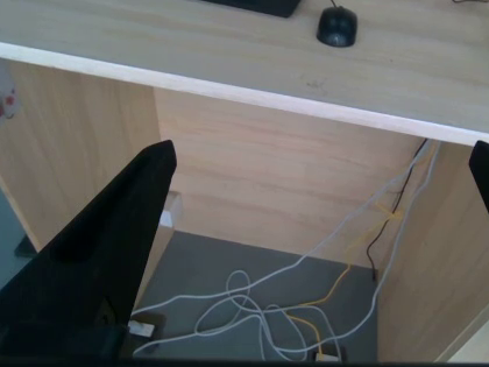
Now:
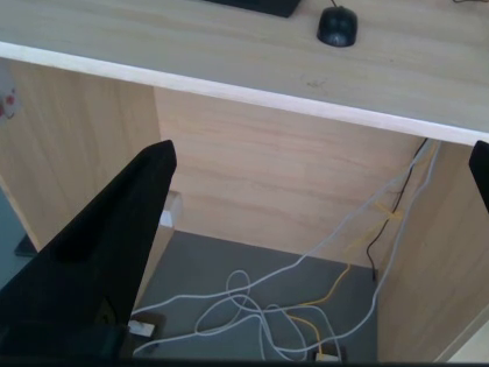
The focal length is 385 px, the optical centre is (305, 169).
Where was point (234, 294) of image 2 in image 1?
[234, 294]
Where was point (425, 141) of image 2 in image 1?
[425, 141]
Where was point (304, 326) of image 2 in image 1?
[304, 327]
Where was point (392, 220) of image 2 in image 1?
[392, 220]
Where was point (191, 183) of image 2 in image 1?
[191, 183]
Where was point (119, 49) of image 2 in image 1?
[118, 49]
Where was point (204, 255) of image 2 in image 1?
[204, 255]
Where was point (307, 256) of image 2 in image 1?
[307, 257]
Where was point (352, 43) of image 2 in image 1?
[351, 43]
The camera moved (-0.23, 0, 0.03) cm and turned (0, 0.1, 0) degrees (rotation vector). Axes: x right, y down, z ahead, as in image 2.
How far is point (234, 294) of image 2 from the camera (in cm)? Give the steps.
In image 1: (234, 294)
Lens distortion: small
Without the rotation = (234, 294) rotated by (0, -0.1, 0) degrees = (233, 294)
Shift in x = 233 - 234 = -1 px, too small to triangulate
Depth by eye ≈ 118.9 cm
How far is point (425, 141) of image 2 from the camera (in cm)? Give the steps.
In image 1: (425, 141)
Lens distortion: small
Without the rotation = (425, 141) rotated by (0, -0.1, 0) degrees = (424, 141)
Shift in x = 424 - 425 = -1 px, too small to triangulate
Depth by eye ≈ 92.7 cm
